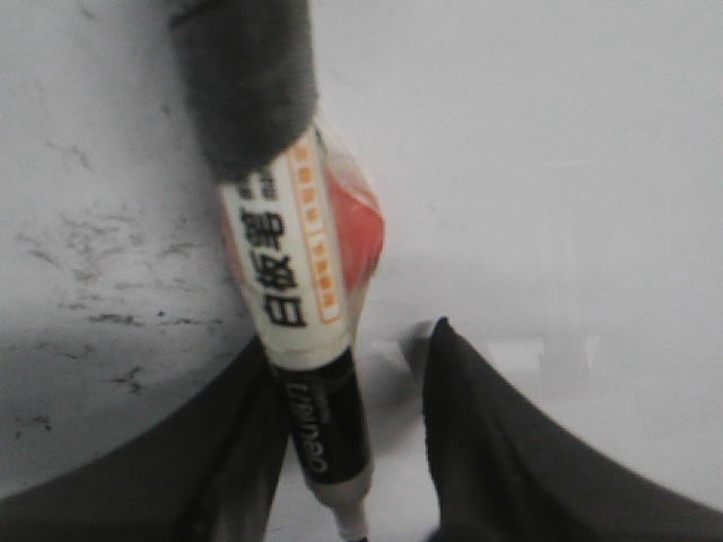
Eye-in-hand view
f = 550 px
Which of pixel 179,513 or pixel 12,153 is the shorter distance from the camera?
pixel 179,513
How far away does pixel 201,168 sit from the point where this was shot, in meters? Number only.
0.103
Along the viewing direction, how far away is pixel 136,383, in meters? Number only.
0.123
